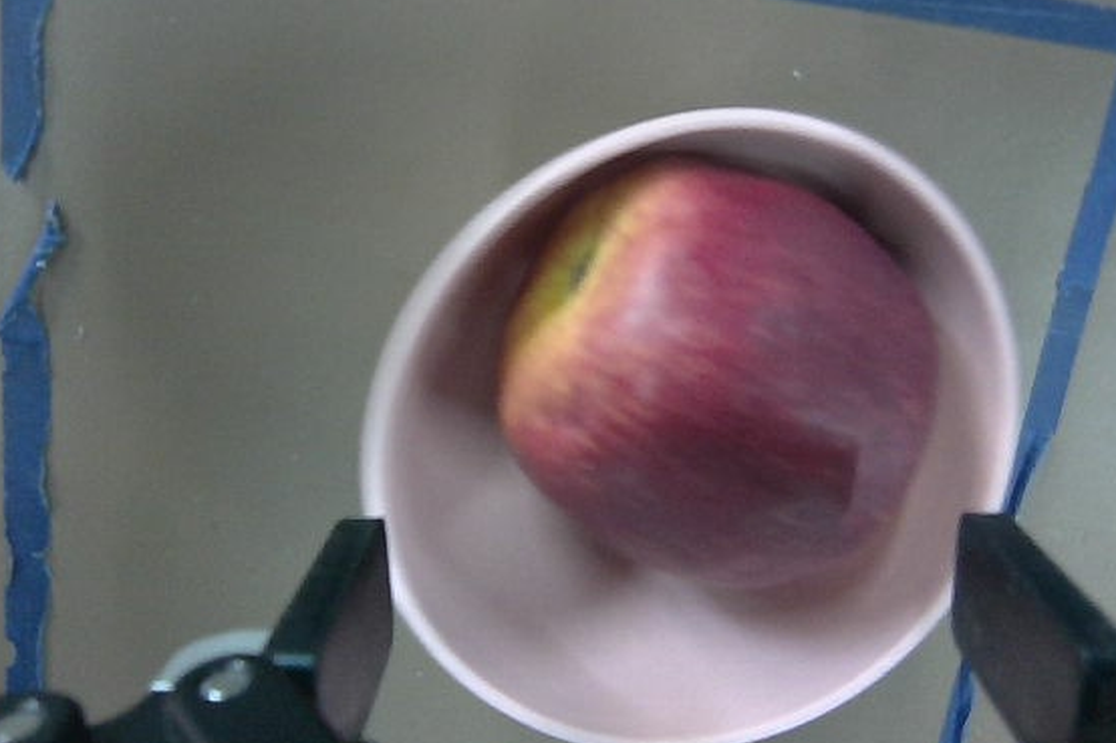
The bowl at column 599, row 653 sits 7.7 inches from the camera.
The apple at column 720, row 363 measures 3.2 inches across.
